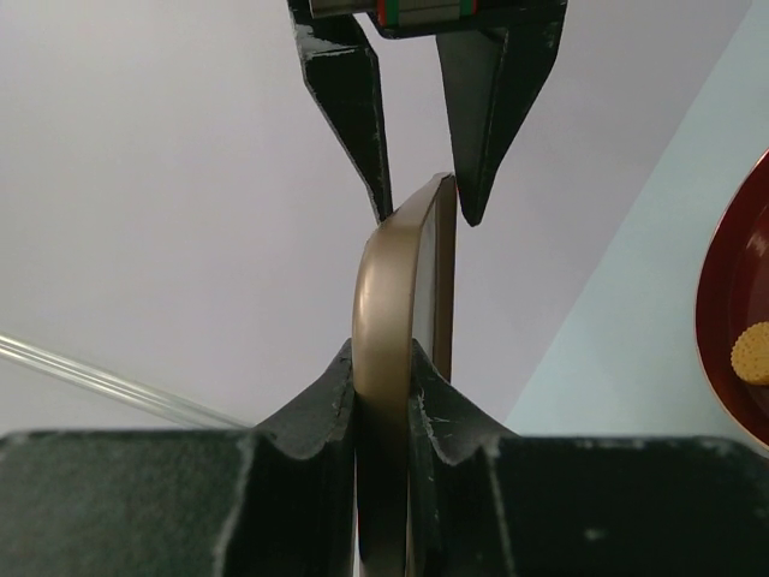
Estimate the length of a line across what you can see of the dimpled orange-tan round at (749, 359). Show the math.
Physical size ≈ 4.5 cm
Endpoints: (749, 327), (749, 384)
Size in the image = 384 - 327 = 57 px
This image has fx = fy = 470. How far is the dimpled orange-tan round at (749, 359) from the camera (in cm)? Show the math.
Depth = focal length · physical size / size in the image = 470 · 4.5 / 57 = 37.1 cm
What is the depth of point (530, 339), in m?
0.717
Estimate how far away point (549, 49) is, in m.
0.154
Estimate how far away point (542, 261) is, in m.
0.670
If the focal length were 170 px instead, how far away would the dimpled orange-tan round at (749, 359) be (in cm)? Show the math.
Depth = focal length · physical size / size in the image = 170 · 4.5 / 57 = 13.4 cm
